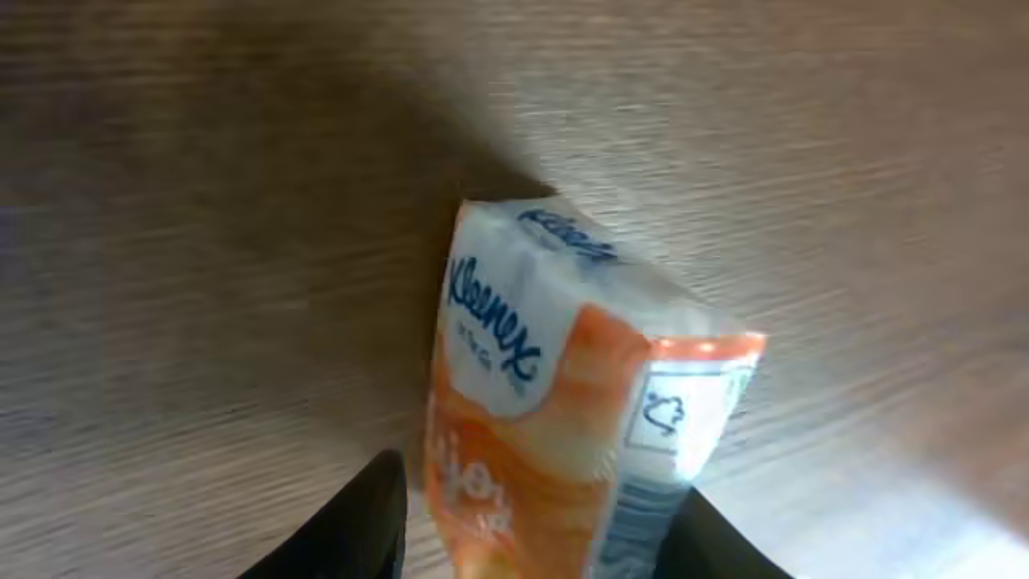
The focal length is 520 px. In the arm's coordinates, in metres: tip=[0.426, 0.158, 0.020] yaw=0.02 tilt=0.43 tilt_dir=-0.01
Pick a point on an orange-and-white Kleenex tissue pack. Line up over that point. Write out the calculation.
Orange-and-white Kleenex tissue pack: pixel (555, 402)
Going straight down, the gripper lands at: (508, 479)
Offset right in the picture ≈ 0.000 m
Offset up in the picture ≈ 0.028 m
Picture right, in the arm's axes = (cos(yaw), sin(yaw)) = (cos(0.02), sin(0.02)) = (1.000, 0.020)
Picture up, in the arm's axes = (-sin(yaw), cos(yaw)) = (-0.020, 1.000)
Move = offset right · picture right + offset up · picture up = 0.000 · (1.000, 0.020) + 0.028 · (-0.020, 1.000) = (-0.001, 0.028) m
New position = tip + move = (0.426, 0.158) + (-0.001, 0.028) = (0.425, 0.186) m
Length of the move = √((-0.001)² + 0.028²) = 0.028 m
Lined up already (within 0.02 m)? 0.028 ≥ 0.02, so no
